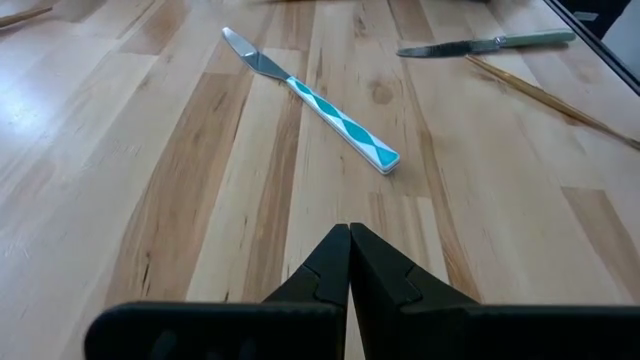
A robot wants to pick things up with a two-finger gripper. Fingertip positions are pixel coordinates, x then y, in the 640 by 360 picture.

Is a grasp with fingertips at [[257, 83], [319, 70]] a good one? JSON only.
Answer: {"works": false, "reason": "slips"}

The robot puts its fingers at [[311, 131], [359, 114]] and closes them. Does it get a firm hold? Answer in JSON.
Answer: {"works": true}

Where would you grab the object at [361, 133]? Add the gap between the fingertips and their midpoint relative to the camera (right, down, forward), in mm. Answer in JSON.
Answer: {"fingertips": [[311, 142], [373, 117]], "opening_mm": 57, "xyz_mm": [16, -39, 238]}

